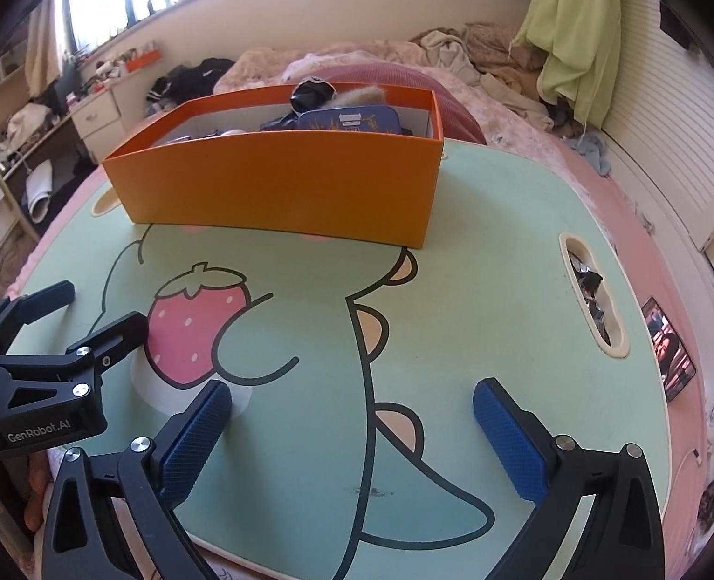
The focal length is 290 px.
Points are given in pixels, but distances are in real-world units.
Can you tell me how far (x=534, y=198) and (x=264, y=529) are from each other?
0.287 m

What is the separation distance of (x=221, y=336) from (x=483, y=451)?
5.10 inches

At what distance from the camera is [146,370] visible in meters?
0.115

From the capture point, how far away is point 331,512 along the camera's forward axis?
0.083 meters

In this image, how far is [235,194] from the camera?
15.1cm

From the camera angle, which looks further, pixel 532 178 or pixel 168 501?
pixel 532 178

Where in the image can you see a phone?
(669, 355)

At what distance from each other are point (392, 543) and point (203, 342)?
123 millimetres

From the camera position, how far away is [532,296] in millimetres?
144

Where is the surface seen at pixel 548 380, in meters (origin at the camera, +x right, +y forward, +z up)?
(0.094, 0.113, -0.043)

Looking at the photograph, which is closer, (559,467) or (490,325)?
(559,467)

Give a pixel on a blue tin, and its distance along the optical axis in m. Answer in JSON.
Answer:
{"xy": [347, 120], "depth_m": 0.152}

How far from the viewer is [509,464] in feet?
0.230

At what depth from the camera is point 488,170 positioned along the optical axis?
0.231 m

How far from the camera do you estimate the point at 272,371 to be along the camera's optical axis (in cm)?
11.8

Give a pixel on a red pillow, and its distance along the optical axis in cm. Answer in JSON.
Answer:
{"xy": [385, 71], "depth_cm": 29.9}

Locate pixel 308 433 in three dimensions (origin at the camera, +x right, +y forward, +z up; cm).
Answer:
(-1.9, 10.2, -5.6)

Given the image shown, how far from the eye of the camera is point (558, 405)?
0.104m

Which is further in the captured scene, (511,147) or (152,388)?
(511,147)

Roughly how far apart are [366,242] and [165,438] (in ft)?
0.457
